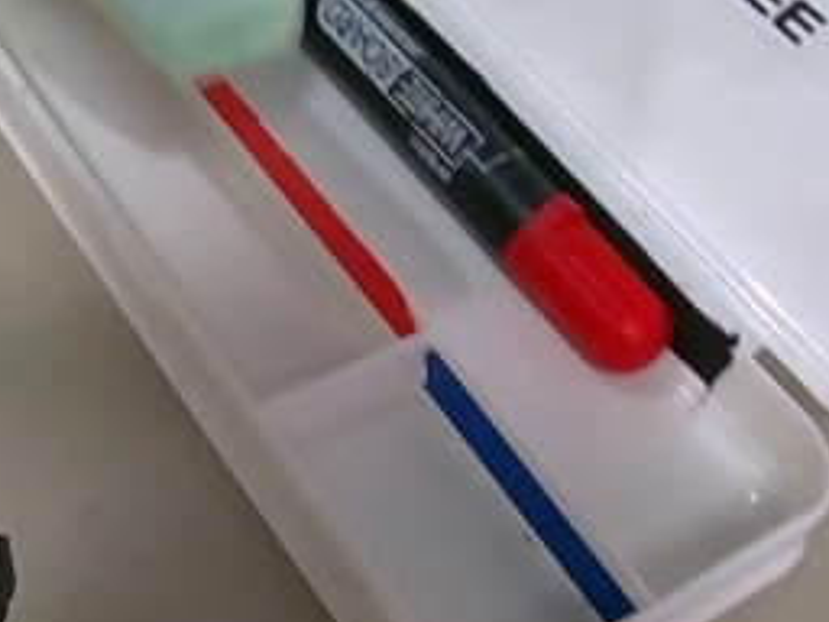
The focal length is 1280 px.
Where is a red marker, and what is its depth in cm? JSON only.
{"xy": [480, 173], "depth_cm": 24.7}
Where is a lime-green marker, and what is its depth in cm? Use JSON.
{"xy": [202, 11], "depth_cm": 21.4}
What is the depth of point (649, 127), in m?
0.251
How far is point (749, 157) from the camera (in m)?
0.238
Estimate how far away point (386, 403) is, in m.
0.221
